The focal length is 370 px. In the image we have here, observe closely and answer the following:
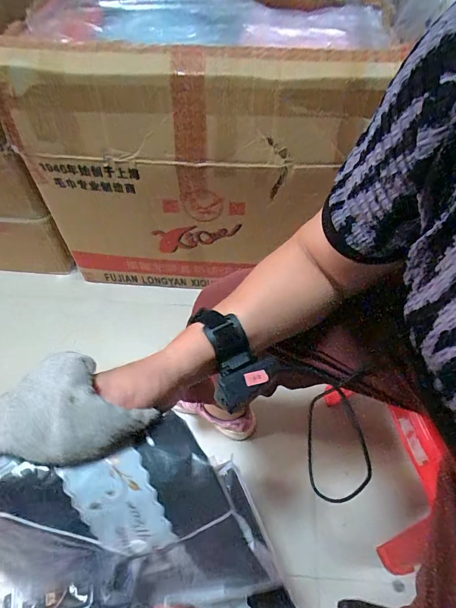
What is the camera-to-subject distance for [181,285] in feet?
3.483

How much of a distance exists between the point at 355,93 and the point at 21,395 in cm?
65.9

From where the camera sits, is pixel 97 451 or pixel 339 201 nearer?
pixel 97 451

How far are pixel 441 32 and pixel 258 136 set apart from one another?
48.8cm

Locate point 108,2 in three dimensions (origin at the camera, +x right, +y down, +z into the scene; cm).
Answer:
(-23.4, -58.3, 75.9)

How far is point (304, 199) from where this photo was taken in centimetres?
81.2

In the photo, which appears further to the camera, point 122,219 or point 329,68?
point 122,219

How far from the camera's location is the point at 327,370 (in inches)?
18.31

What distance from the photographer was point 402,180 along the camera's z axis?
25.7 cm

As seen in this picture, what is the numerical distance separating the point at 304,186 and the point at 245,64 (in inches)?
9.69

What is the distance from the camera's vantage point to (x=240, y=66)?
2.054 feet

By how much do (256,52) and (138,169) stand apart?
29.1 cm

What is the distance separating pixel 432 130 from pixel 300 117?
48.7 centimetres

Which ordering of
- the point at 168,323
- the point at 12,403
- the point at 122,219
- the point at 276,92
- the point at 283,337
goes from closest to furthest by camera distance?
the point at 12,403 → the point at 283,337 → the point at 276,92 → the point at 122,219 → the point at 168,323

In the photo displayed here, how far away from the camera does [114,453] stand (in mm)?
285

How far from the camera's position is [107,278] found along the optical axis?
1.068 m

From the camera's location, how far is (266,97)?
0.637 m

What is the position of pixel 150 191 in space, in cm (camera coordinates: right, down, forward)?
(-16.3, -23.3, 79.0)

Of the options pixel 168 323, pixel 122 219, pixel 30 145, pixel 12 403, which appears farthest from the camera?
pixel 168 323

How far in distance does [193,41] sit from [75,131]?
26.2cm

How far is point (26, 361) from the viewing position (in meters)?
0.951

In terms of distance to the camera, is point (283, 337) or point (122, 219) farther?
point (122, 219)

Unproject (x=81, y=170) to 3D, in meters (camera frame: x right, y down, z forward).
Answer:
(-0.297, -0.268, 0.764)
